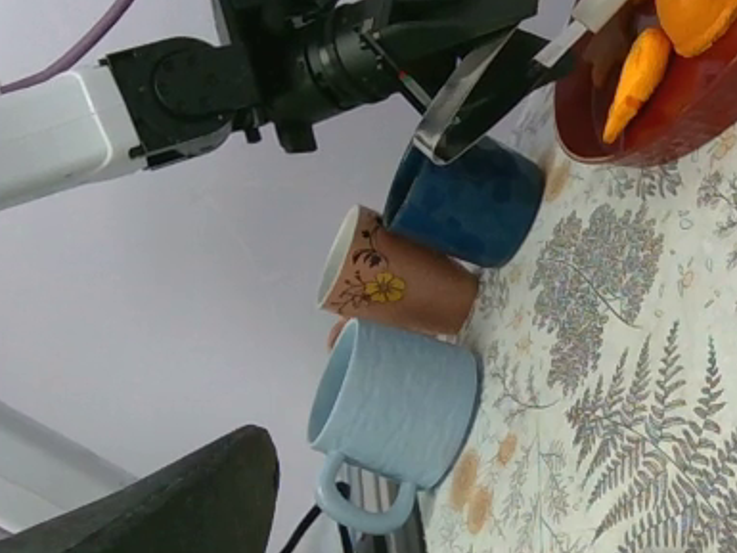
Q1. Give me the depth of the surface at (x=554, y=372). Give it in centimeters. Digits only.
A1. 43.5

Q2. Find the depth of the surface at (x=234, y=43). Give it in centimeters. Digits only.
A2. 51.9

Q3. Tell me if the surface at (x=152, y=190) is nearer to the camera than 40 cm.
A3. No

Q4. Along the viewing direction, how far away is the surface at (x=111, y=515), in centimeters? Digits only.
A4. 10.4

